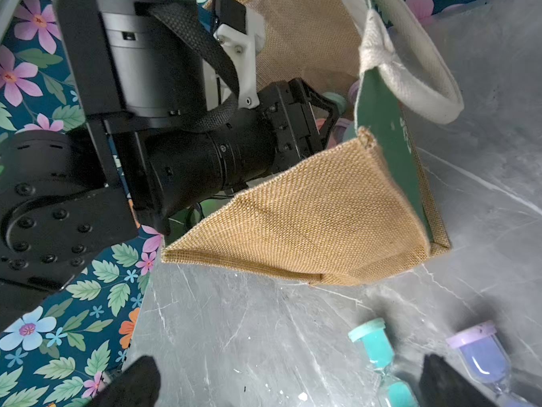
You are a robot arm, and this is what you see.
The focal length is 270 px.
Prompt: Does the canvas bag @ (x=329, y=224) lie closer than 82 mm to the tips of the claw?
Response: no

